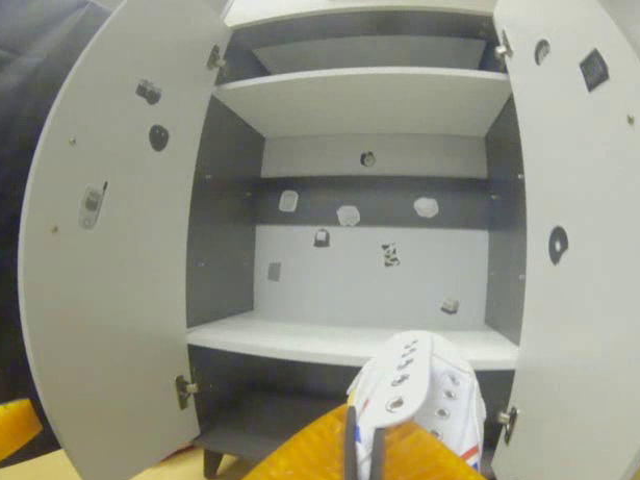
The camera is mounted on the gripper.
the white shoe at (x=417, y=394) depth: 11.7 cm
range to point (x=120, y=191): 33.1 cm
distance from camera to point (x=132, y=356): 33.6 cm
camera range to point (x=500, y=202): 53.7 cm
depth to point (x=580, y=82): 19.6 cm
point (x=155, y=248) depth from viewpoint: 40.0 cm
point (x=264, y=247) depth value: 74.3 cm
point (x=122, y=224) camera depth: 33.8 cm
